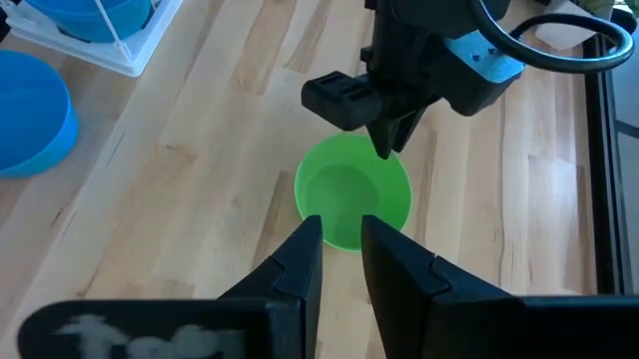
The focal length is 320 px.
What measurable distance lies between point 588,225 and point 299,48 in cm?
43.3

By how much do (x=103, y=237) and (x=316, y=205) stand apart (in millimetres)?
205

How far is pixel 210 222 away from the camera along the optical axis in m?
0.32

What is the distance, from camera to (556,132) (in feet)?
1.48

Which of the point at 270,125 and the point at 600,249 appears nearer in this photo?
the point at 270,125

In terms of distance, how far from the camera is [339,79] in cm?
24.2

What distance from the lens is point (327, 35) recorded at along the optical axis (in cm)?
42.3

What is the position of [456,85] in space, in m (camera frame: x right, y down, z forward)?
(0.097, -0.065, 0.227)

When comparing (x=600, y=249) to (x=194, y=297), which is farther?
(x=600, y=249)

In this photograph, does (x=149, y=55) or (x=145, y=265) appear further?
(x=149, y=55)

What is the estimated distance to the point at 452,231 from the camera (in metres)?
0.37

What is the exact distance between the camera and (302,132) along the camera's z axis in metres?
0.37

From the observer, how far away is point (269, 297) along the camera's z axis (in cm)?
5.8

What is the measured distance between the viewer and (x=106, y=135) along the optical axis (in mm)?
329

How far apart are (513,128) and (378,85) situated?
291 millimetres

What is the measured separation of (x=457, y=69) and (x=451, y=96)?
0.066 feet

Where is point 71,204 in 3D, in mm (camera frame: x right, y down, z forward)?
(-232, 25, 303)
